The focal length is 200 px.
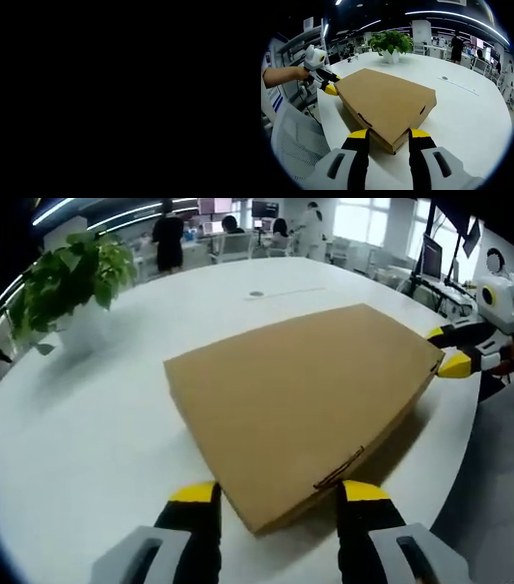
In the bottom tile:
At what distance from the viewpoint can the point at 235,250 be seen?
2235mm

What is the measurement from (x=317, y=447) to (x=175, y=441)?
0.573 ft

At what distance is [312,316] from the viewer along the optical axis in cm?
20.9

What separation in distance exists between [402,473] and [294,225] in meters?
3.881

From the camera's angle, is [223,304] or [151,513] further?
[223,304]

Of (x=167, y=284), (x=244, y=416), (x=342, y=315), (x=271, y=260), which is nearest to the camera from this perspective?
(x=244, y=416)

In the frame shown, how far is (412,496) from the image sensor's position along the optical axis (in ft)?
0.500

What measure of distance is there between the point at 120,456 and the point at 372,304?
0.711m

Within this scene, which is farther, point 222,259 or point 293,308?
point 222,259

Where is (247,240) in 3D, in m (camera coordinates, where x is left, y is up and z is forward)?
(0.191, 1.983, 2.173)

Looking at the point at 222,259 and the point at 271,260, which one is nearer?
the point at 271,260

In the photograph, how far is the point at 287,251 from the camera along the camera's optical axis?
9.215ft

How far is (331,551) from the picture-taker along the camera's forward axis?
130mm

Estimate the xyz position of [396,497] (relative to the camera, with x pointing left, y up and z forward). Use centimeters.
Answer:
(-14.3, -11.4, 15.6)

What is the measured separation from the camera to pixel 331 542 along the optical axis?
0.449 feet

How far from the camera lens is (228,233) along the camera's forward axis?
6.664ft

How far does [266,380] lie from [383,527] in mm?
113

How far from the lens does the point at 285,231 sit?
2.573 metres

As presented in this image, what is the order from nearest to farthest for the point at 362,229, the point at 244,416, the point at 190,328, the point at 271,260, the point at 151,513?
the point at 244,416, the point at 151,513, the point at 190,328, the point at 271,260, the point at 362,229

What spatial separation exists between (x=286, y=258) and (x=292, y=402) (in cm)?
122.9

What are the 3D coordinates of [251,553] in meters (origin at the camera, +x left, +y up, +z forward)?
(0.010, -0.140, 0.136)

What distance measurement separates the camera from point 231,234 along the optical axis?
6.609 feet

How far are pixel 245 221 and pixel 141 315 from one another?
17.512ft
